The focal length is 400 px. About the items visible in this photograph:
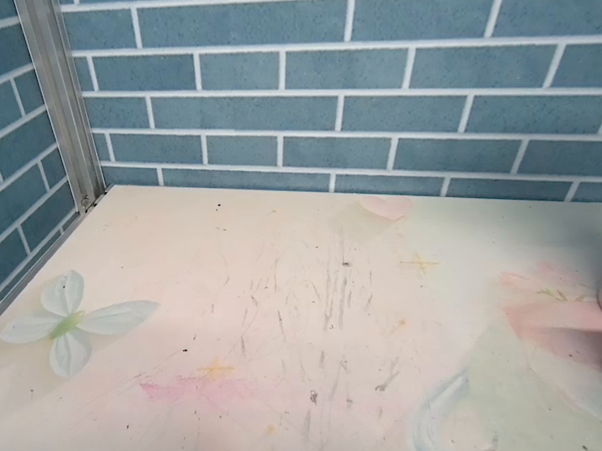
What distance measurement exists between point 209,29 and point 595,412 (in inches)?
16.96

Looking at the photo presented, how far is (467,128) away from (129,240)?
1.213 ft

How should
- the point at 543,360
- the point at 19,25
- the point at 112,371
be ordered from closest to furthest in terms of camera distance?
1. the point at 112,371
2. the point at 543,360
3. the point at 19,25

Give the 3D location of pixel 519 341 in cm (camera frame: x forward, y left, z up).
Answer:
(29.8, -14.4, -7.6)

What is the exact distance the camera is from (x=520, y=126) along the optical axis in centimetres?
47.1

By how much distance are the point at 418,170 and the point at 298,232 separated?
0.177 metres

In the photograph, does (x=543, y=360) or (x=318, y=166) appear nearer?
(x=543, y=360)

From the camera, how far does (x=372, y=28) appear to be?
428 mm

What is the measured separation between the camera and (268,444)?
0.708 feet

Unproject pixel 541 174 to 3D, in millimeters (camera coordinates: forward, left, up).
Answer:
(495, -251, 47)

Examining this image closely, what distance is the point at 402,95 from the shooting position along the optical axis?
459mm

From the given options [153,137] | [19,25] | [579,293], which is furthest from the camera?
[153,137]

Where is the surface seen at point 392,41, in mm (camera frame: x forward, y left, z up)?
(434, -83, 165)

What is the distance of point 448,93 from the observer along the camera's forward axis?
0.456 meters

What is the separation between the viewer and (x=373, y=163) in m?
0.495

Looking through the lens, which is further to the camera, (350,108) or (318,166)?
(318,166)

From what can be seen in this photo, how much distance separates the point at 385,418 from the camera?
0.782 feet

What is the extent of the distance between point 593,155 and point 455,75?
0.167m

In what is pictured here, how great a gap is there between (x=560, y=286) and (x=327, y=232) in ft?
0.604

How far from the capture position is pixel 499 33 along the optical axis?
1.409 ft

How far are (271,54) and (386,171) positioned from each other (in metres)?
0.180

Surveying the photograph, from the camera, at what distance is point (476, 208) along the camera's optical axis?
448mm

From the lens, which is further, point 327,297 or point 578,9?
point 578,9
